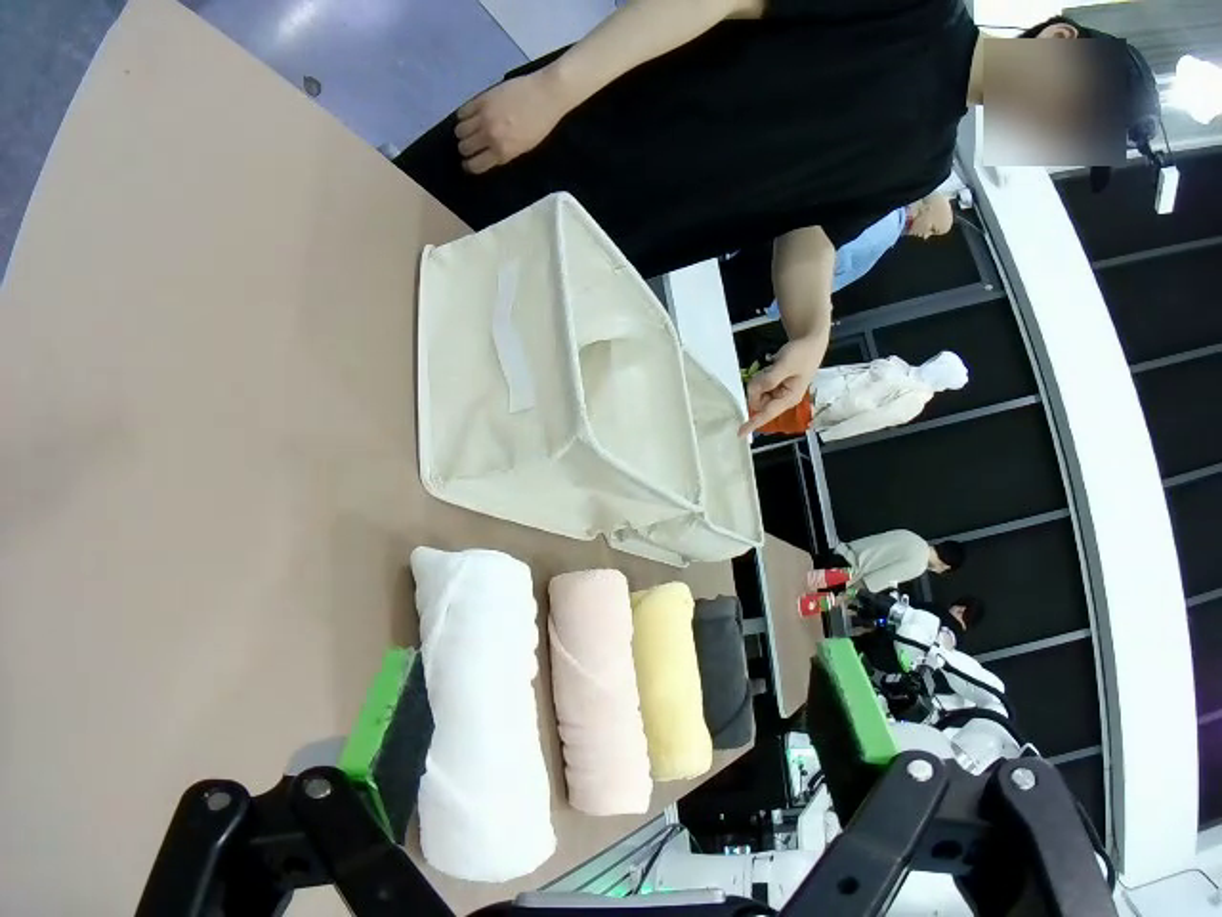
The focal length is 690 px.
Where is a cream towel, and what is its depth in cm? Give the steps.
Position in the image: (592, 610)
Opposite edges: (554, 699), (635, 689)
Span in the image = sqrt((635 - 554)^2 + (699 - 689)^2) = 82 px
True span: about 7.1 cm
Depth = focal length * true span / span in the image = 690 * 7.1 / 82 = 59.7 cm
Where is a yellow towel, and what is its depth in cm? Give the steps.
Position in the image: (663, 644)
Opposite edges: (658, 586), (682, 778)
Span in the image = sqrt((682 - 658)^2 + (778 - 586)^2) = 193 px
True span: about 20.6 cm
Depth = focal length * true span / span in the image = 690 * 20.6 / 193 = 73.6 cm
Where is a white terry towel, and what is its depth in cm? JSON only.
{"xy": [485, 788], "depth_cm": 36.8}
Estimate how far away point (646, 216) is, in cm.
78.4
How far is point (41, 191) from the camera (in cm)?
23.3
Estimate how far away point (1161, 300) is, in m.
3.198
